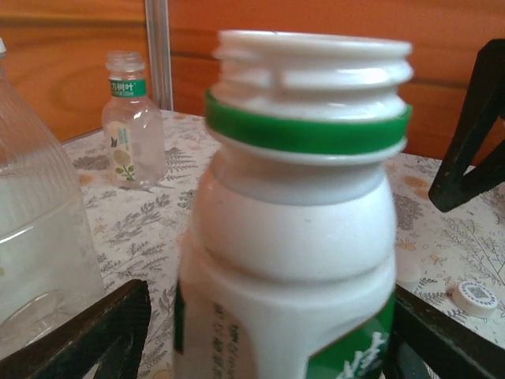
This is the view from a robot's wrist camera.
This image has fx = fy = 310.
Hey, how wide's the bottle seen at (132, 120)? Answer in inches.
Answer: About 2.7 inches.
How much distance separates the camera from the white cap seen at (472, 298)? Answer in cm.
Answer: About 25.1 centimetres.
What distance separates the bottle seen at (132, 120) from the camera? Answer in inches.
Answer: About 14.0 inches.
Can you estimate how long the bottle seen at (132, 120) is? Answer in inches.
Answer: About 6.4 inches.
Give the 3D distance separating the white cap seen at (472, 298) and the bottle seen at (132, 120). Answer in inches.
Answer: About 14.8 inches.
